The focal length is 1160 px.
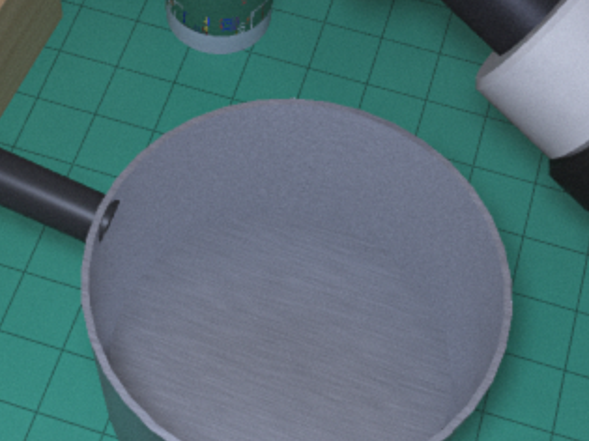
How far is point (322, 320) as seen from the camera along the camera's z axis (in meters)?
0.550

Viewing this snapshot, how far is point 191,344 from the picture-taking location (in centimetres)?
53.9

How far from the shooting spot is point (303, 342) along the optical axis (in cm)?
54.4

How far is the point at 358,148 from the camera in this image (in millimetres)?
518

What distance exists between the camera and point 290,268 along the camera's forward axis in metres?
0.563

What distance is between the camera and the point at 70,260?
559mm

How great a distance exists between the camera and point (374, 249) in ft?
1.875

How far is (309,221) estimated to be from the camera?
0.576 metres
